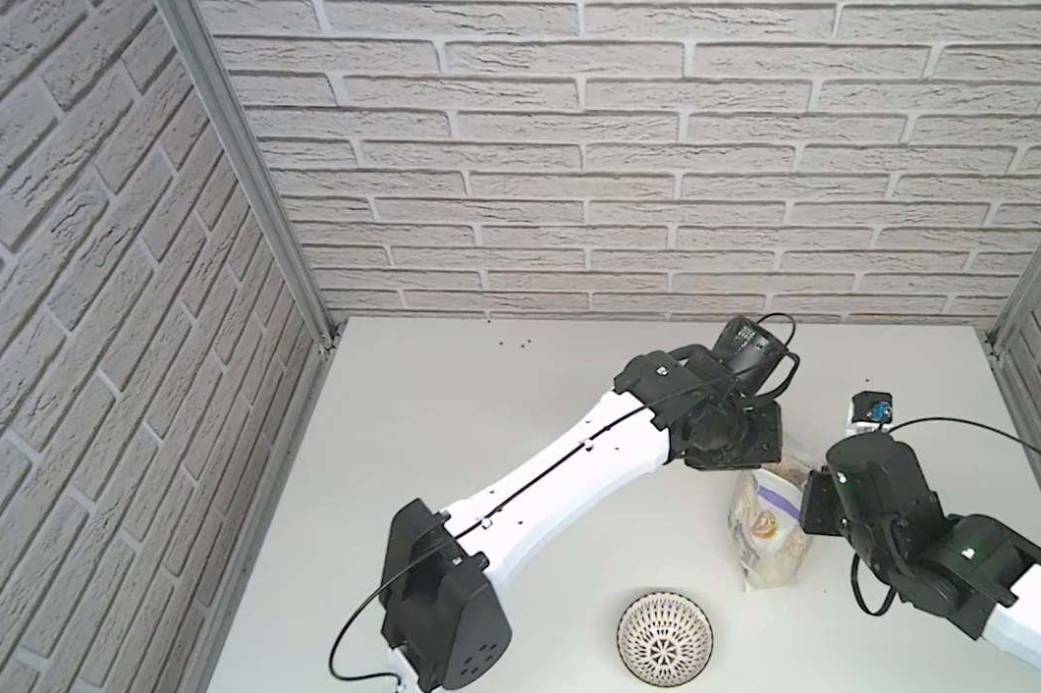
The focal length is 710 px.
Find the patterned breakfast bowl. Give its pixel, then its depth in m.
(665, 638), 0.879 m
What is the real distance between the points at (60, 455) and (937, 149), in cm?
110.8
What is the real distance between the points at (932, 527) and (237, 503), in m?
0.906
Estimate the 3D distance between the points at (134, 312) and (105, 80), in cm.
24.0
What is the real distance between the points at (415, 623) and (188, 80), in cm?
77.6
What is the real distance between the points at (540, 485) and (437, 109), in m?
0.653
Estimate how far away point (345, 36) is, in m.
0.884
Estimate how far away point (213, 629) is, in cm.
94.5
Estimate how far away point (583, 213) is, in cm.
108.3
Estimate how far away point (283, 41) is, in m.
0.890
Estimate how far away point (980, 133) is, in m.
0.984
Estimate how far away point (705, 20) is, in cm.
86.2
